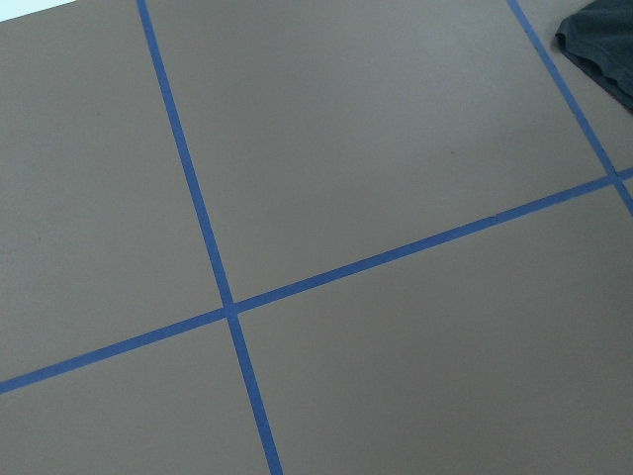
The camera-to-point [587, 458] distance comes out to 384 mm.
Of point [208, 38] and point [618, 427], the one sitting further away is point [208, 38].
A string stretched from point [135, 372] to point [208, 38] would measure 356 mm.
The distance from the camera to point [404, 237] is 440 mm.
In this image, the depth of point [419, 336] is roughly 413 mm.
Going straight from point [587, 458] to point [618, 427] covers 39 mm.
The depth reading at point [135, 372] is 404 mm.
